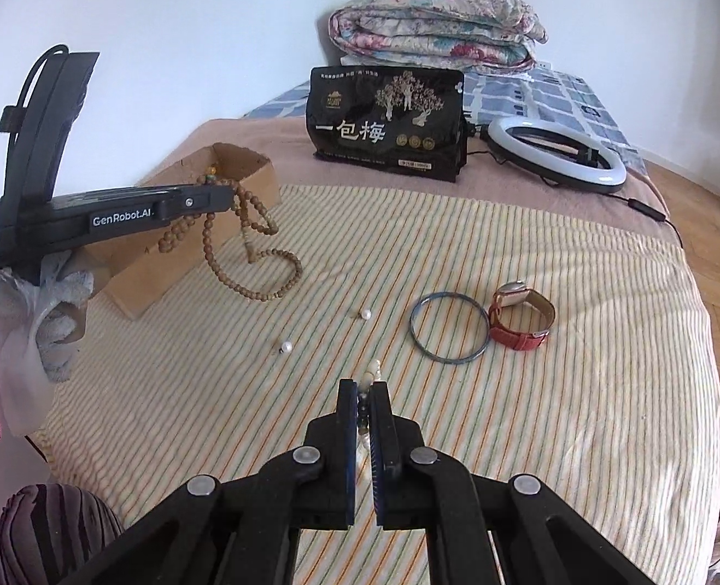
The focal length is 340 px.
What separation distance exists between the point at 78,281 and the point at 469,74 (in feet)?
3.88

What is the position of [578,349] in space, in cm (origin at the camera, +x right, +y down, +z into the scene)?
(19.0, 4.8, 24.6)

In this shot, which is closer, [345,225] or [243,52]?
[345,225]

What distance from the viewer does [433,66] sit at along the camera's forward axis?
3.179 ft

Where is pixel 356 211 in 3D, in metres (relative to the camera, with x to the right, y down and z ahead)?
(-0.004, -0.096, 0.395)

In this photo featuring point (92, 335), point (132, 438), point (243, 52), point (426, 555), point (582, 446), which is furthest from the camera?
point (243, 52)

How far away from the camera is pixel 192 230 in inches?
13.16

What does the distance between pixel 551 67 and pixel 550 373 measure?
61.70 inches

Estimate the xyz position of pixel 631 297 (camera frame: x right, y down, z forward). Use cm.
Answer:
(28.4, 0.3, 26.8)

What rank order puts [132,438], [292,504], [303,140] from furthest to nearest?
[303,140] → [132,438] → [292,504]

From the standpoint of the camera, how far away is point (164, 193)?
145mm

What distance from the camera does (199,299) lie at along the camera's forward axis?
332 millimetres

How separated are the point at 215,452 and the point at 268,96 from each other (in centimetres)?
99.4

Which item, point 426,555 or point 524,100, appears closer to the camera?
point 426,555

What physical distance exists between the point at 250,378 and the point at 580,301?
311 mm

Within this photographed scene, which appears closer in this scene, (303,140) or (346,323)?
(346,323)

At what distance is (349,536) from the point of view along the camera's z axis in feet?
0.59

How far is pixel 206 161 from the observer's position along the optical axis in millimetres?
467

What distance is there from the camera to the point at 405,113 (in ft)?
1.33

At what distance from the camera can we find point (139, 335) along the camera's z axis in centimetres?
30.8

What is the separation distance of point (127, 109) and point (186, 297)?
50.9 centimetres

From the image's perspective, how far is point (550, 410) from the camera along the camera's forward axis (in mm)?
217

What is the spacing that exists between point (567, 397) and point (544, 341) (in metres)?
0.05
